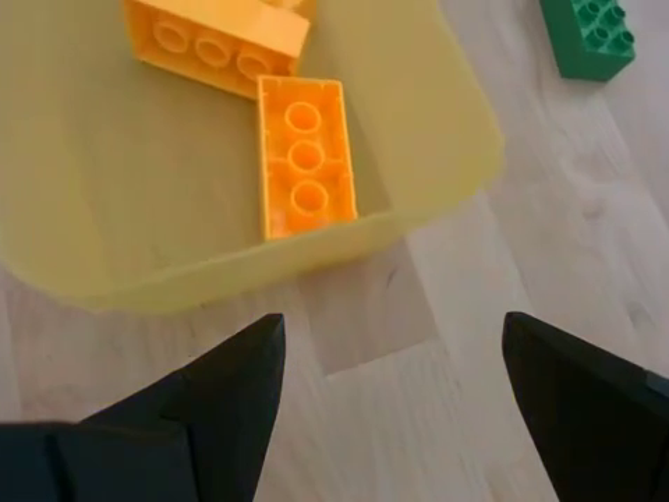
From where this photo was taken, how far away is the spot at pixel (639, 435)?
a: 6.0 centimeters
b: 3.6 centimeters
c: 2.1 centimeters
a
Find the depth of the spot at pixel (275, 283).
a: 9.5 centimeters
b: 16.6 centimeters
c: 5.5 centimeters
b
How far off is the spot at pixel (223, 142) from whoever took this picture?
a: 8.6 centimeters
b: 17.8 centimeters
b
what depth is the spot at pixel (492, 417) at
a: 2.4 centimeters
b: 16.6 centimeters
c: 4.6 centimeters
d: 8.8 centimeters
b
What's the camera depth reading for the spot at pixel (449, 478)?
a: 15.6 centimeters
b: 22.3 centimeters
a
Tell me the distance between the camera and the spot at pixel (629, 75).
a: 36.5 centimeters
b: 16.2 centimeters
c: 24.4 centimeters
c
